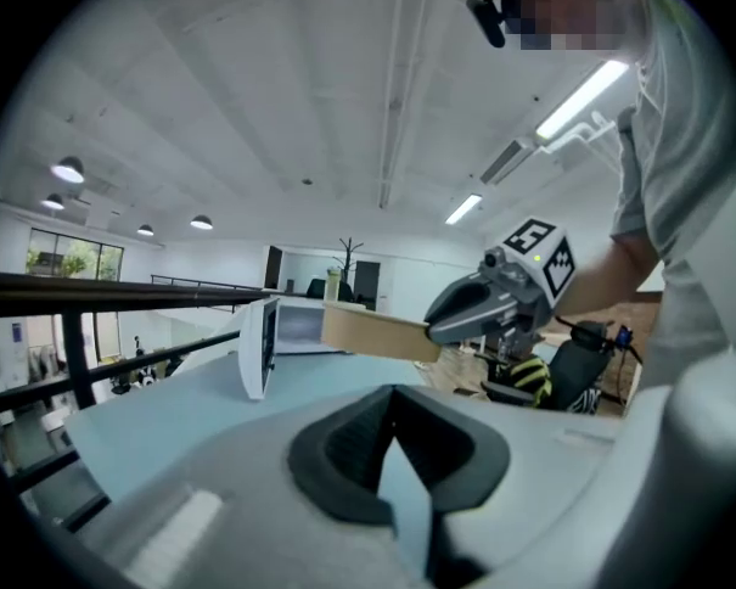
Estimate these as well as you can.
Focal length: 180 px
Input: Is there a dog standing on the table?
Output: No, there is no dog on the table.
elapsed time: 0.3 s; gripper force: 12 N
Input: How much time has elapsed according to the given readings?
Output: The elapsed time is 0.3 s.
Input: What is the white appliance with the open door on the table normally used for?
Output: It is normally used for heating food.
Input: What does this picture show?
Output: A fisheye view of a bright indoor space shows a person in a grey top with a hand-held gripper holding a tan object near an open white microwave on a pale blue table.
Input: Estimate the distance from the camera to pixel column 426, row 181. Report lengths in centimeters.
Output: 347 centimeters
